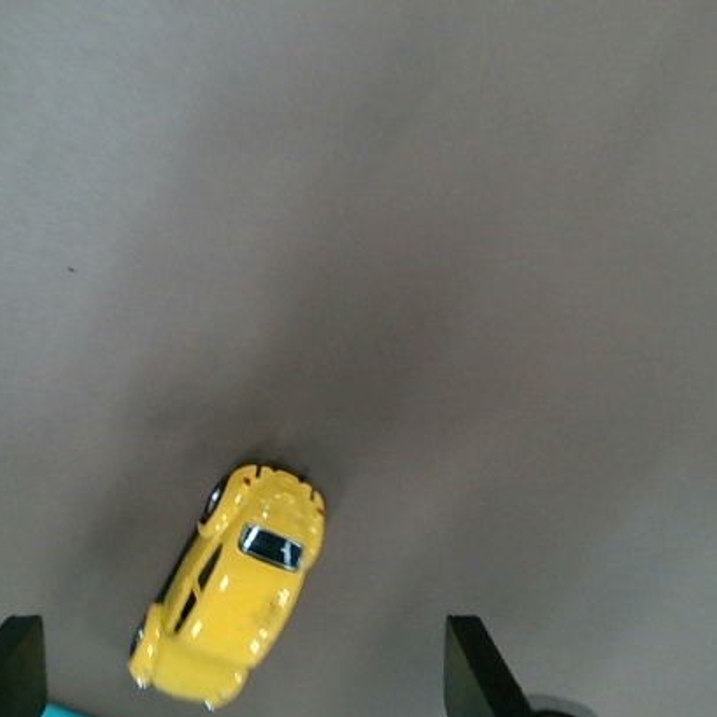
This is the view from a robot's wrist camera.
(1) If only the right half of the picture were blacked out, would the car be mostly blacked out too?
Solution: no
(2) If I push the car from its left side, will it move away from the centre or toward the centre of the photo?
Solution: toward the centre
